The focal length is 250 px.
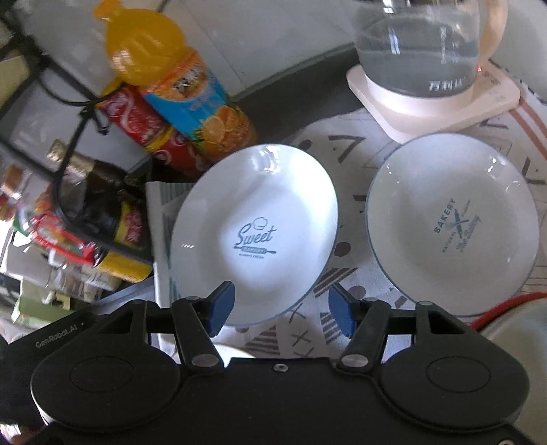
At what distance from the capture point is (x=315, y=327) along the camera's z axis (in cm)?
22.5

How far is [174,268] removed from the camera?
0.280 meters

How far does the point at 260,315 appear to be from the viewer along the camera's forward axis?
23.1 centimetres

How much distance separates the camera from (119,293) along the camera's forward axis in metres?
0.344

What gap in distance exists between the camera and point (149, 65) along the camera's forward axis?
19.8cm

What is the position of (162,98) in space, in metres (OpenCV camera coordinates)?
(-0.129, -0.139, 0.233)

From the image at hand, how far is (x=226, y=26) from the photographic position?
9.77 inches

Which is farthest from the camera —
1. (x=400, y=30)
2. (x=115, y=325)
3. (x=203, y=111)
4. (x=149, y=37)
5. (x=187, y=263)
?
(x=187, y=263)

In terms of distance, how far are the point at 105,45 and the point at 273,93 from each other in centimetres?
24.3

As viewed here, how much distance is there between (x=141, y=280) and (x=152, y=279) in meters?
0.017

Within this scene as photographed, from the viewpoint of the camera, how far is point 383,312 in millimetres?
82

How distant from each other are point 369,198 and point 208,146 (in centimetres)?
21.4

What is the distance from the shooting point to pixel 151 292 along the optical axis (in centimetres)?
33.8

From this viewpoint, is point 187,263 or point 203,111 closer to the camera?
point 203,111

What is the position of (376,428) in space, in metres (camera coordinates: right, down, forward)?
(0.018, 0.038, 0.034)

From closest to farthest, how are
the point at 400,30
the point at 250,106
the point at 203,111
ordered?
1. the point at 400,30
2. the point at 203,111
3. the point at 250,106

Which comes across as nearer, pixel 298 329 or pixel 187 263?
pixel 298 329

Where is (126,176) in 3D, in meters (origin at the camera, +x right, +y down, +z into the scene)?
(-0.229, -0.073, 0.324)

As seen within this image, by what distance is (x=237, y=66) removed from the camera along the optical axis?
30.8 cm

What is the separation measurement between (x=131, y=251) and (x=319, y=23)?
0.383m

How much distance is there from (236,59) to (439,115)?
270 mm

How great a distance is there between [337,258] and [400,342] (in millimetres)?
103

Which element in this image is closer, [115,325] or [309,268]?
[115,325]
